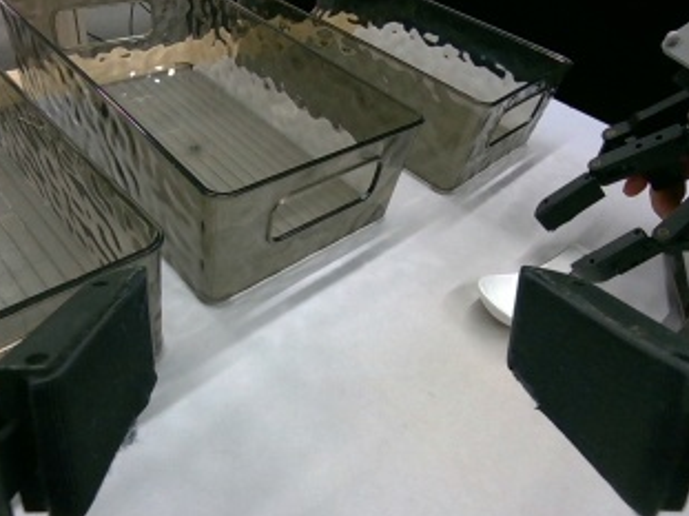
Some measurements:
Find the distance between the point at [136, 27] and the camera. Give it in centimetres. Looks like 38.5 centimetres.
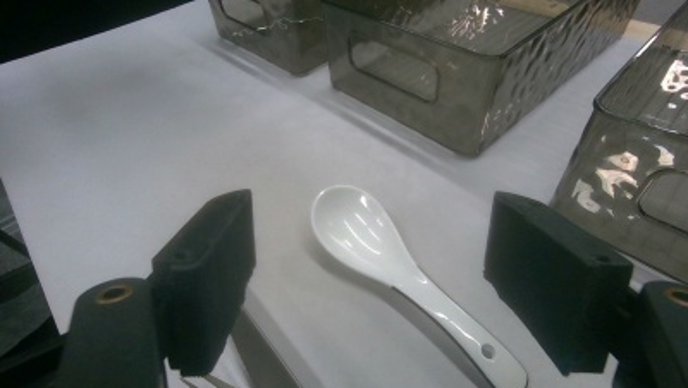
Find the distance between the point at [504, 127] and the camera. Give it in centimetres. Looks like 26.7 centimetres.
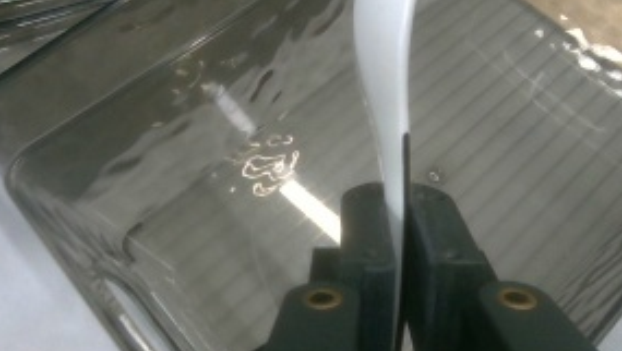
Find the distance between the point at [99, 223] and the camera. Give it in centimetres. Looks like 19.8 centimetres.
